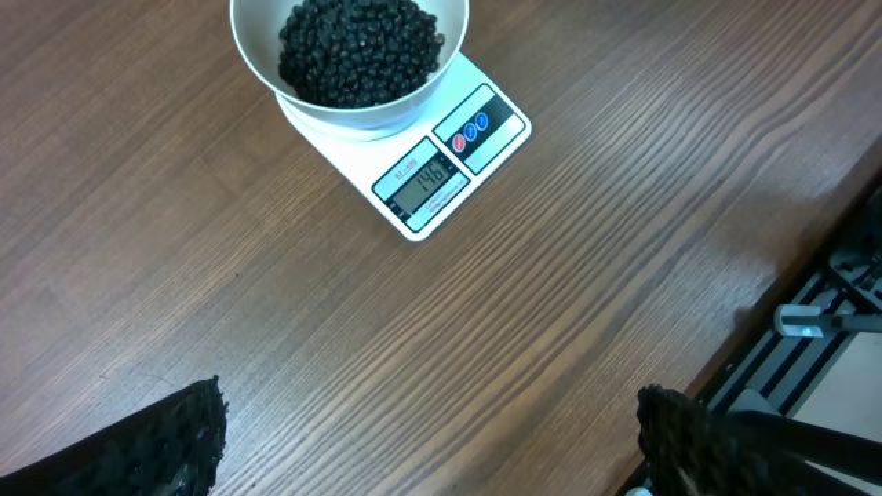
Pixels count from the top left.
(1) For this image, determine the depth of the bowl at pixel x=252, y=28.
[1] 63.8 cm
[2] 33.0 cm
[3] 8.9 cm
[4] 17.1 cm
Solution: [2]
(2) To line the hand up with the bowl, how far left or right, and how far up or down?
[1] 14.1 cm to the left, 7.5 cm down
[2] 14.1 cm to the right, 7.5 cm down
[3] 14.1 cm to the left, 7.5 cm up
[4] 14.1 cm to the right, 7.5 cm up
Solution: [3]
(3) how much to nudge the hand left or right for the scale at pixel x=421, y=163
Solution: 1.8 cm to the left
(4) How far must you still advance to be level with the scale?
[1] 8.5 cm
[2] 19.8 cm
[3] 30.3 cm
[4] 13.0 cm
Solution: [3]
